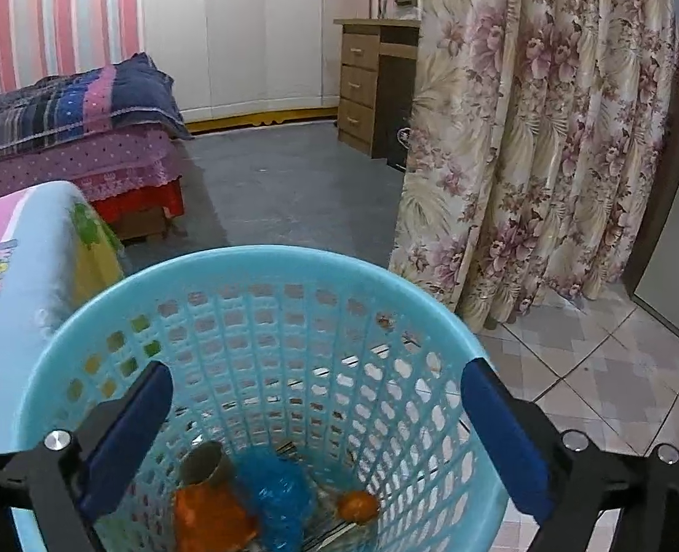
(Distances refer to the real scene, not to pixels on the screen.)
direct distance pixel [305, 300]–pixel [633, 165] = 92.3 cm
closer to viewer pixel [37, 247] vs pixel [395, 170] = Pixel [37, 247]
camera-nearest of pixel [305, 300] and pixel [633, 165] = Pixel [305, 300]
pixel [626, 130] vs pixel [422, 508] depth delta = 45.0 cm
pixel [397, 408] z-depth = 26.1 cm
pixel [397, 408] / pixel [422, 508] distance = 7.8 cm
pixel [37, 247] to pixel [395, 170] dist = 172.7 cm
